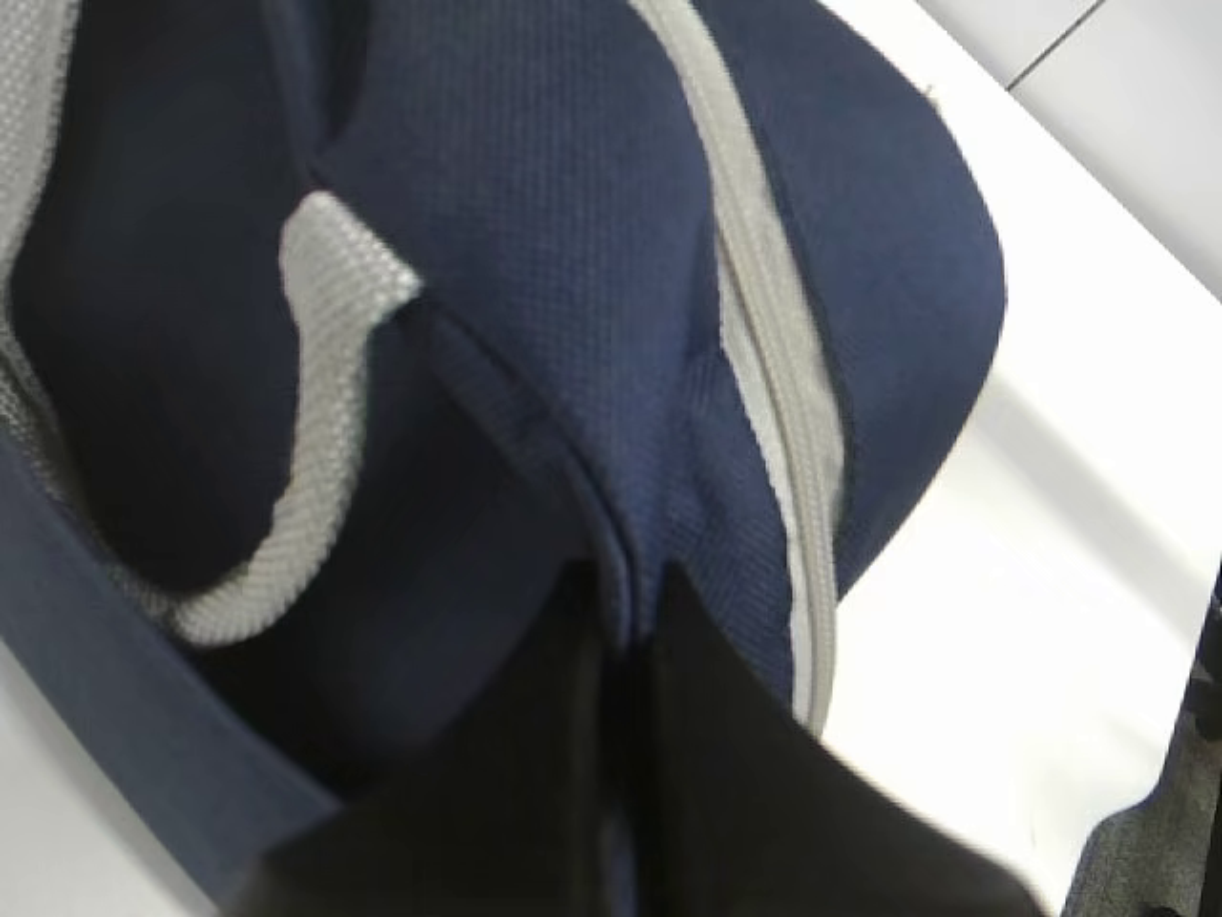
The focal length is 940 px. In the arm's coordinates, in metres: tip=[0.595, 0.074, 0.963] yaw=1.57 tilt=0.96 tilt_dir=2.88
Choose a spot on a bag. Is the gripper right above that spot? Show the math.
Bag: pixel (430, 316)
Spot straight below the gripper: (375, 863)
Offset right in the image ≈ -0.034 m, ignoring height (the point only appears right of the landing spot because of the viewpoint)
Offset up in the image ≈ 0.034 m
Image right, in the arm's axes = (cos(yaw), sin(yaw)) = (cos(1.57), sin(1.57)) = (0.001, 1.000)
Image up, in the arm's axes = (-sin(yaw), cos(yaw)) = (-1.000, 0.001)
Move = offset right × image right + offset up × image up = -0.034 × (0.001, 1.000) + 0.034 × (-1.000, 0.001) = (-0.034, -0.034) m
New position = tip + move = (0.595, 0.074) + (-0.034, -0.034) = (0.561, 0.040) m
Distance to move = √((-0.034)² + (-0.034)²) = 0.048 m
Lined up (within 0.02 m)? 0.048 ≥ 0.02, so no
